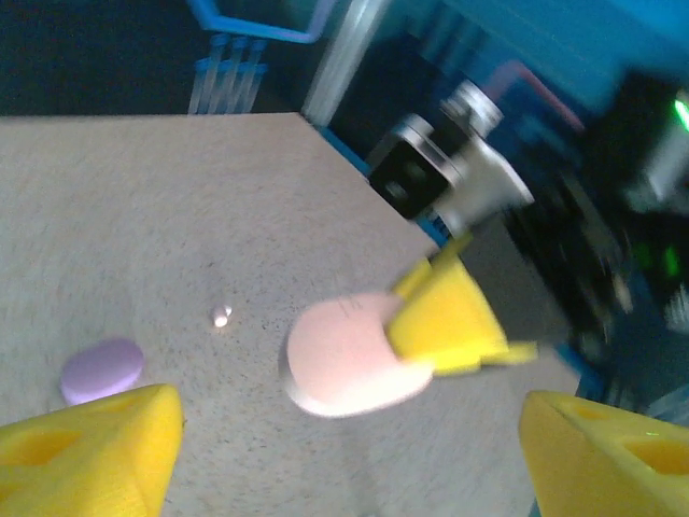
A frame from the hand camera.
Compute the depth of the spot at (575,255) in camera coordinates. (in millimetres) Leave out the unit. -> 170
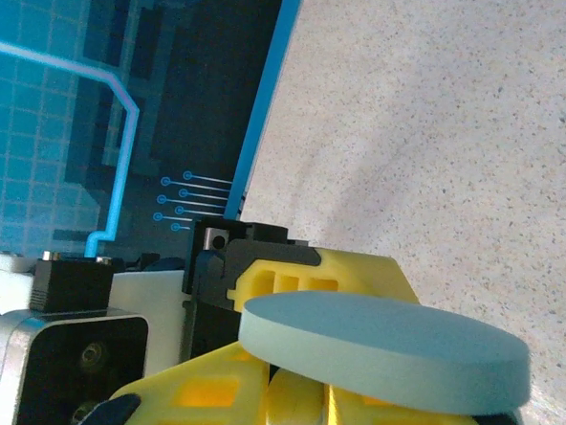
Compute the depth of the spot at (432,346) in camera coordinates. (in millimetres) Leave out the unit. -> 62
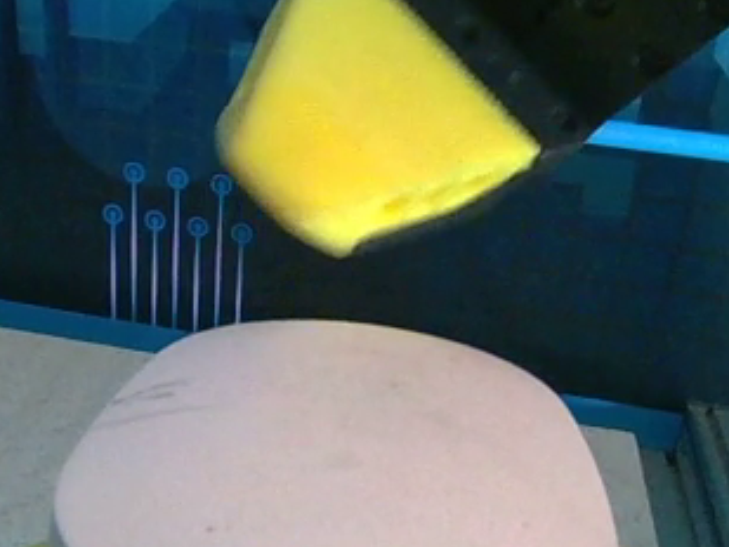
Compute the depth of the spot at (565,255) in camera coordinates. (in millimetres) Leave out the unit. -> 697
